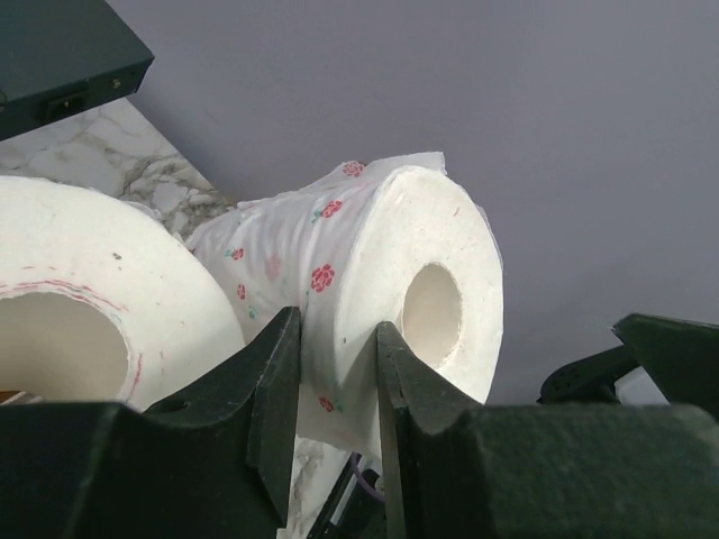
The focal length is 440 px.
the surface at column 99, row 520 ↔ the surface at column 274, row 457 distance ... 5.2 centimetres.
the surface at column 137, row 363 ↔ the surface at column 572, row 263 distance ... 51.7 centimetres.
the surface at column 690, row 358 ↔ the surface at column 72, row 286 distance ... 25.0 centimetres.
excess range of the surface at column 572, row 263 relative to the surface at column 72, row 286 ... 41.1 centimetres.
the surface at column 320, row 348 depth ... 13.1 centimetres.
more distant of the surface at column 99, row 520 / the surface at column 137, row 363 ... The surface at column 137, row 363.
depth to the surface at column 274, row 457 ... 8.5 centimetres.
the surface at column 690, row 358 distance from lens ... 20.4 centimetres.
